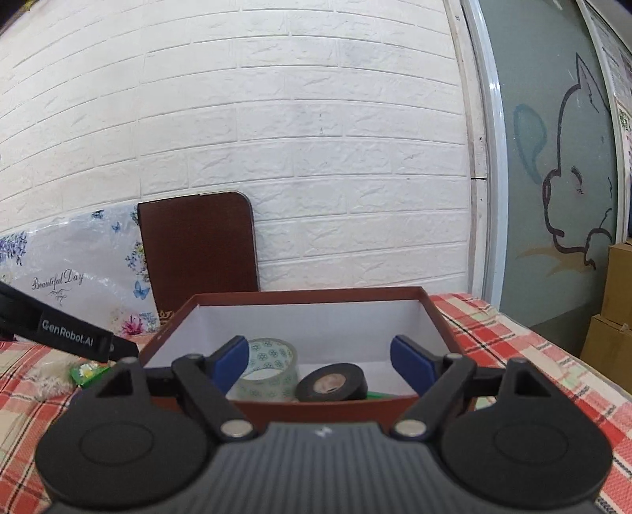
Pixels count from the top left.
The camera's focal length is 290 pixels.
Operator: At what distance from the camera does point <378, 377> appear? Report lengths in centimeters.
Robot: About 33.2 cm.
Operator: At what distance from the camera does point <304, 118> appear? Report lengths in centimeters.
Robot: About 47.4 cm.
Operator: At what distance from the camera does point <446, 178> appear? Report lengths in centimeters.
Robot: About 56.1 cm.
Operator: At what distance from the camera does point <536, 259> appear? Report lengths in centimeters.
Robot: About 64.8 cm.
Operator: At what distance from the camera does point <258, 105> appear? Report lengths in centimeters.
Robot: About 45.0 cm.
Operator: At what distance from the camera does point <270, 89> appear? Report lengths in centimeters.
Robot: About 44.6 cm.
